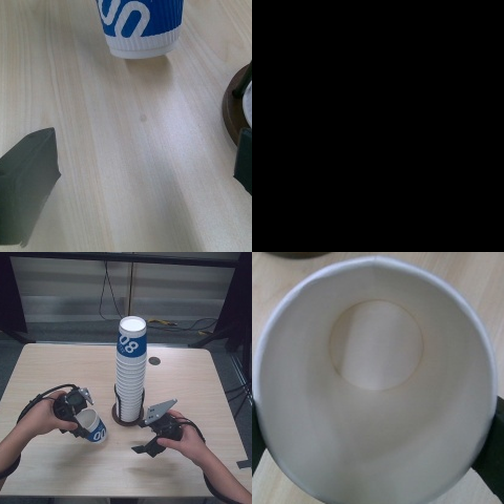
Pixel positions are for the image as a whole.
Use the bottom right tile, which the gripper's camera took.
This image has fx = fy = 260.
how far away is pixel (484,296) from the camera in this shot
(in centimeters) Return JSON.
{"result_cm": 20.6}

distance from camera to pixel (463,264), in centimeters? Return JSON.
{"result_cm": 20.5}

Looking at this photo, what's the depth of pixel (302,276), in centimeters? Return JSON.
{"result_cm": 18.0}

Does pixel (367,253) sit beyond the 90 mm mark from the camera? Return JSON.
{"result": true}

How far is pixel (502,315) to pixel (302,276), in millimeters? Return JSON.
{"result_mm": 147}

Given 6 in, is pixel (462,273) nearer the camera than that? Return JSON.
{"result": false}

